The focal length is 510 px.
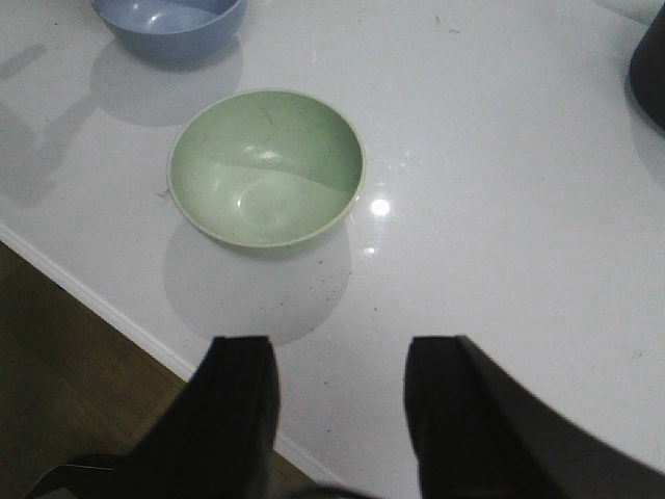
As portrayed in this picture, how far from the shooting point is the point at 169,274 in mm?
369

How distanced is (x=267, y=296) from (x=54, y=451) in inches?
36.44

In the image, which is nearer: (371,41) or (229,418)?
(229,418)

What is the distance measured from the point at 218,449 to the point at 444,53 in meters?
0.473

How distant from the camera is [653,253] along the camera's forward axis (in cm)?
38.5

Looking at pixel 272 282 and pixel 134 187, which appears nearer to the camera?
pixel 272 282

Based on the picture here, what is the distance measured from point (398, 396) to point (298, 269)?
0.364 ft

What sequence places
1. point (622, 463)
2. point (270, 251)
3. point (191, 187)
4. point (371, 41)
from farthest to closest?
1. point (371, 41)
2. point (191, 187)
3. point (270, 251)
4. point (622, 463)

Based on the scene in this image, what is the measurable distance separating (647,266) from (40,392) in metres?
1.144

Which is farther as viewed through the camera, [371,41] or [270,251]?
[371,41]

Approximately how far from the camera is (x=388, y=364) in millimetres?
341

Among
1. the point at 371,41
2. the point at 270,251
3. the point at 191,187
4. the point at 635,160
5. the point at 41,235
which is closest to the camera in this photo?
the point at 270,251

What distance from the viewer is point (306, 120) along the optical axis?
15.04 inches

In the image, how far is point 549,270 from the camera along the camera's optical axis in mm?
377

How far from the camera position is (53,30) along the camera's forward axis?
1.607 feet

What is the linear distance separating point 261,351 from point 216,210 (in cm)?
28.1

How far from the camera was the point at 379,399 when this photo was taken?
33.0 centimetres

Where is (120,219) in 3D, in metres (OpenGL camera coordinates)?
(-0.159, 0.013, -0.391)

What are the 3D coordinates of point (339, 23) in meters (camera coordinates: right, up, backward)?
(0.010, 0.210, -0.504)

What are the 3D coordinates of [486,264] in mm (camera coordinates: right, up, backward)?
(116, -20, -378)

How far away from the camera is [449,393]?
0.302 feet

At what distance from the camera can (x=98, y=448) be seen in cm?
103.7

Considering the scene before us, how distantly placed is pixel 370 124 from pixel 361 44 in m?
0.100
